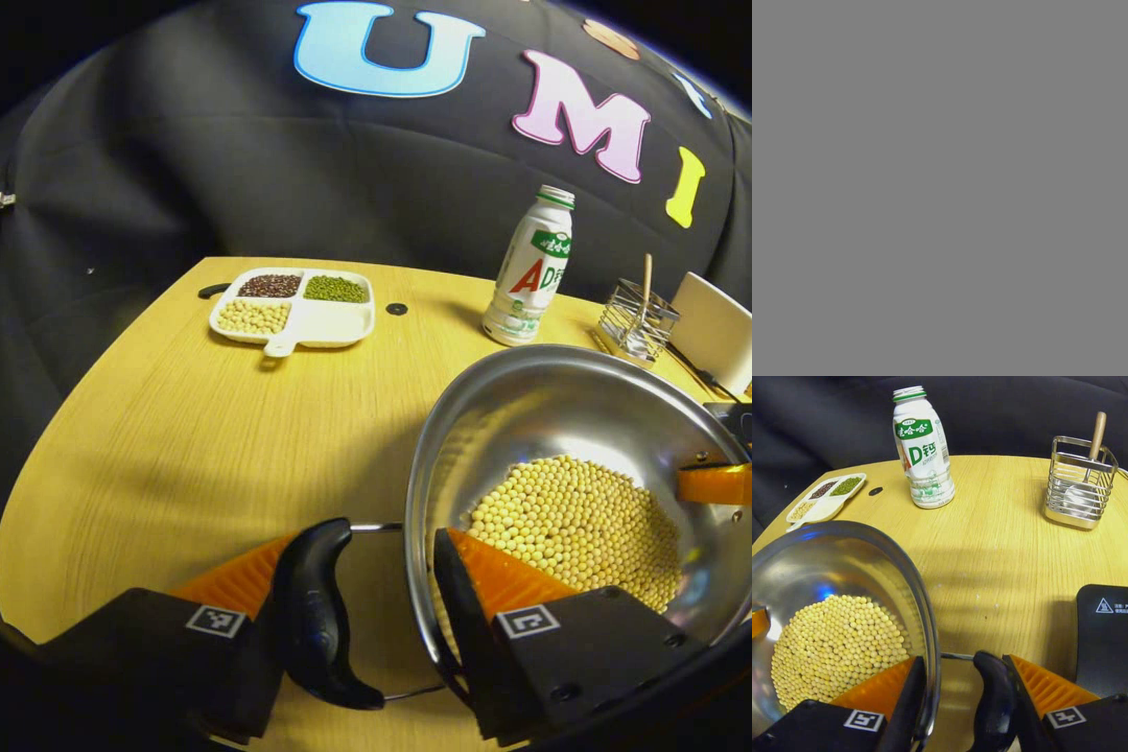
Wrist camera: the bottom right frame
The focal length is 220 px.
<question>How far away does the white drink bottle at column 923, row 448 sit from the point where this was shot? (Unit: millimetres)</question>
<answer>228</answer>
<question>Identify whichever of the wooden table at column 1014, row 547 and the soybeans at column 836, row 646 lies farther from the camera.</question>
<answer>wooden table</answer>
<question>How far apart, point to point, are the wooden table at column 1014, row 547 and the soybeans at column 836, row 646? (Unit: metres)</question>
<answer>0.222</answer>
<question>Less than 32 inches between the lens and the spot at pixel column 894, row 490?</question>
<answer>Yes.</answer>
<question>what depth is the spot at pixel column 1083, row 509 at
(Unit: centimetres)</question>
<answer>21.5</answer>
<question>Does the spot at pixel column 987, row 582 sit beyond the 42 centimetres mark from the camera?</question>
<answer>No.</answer>
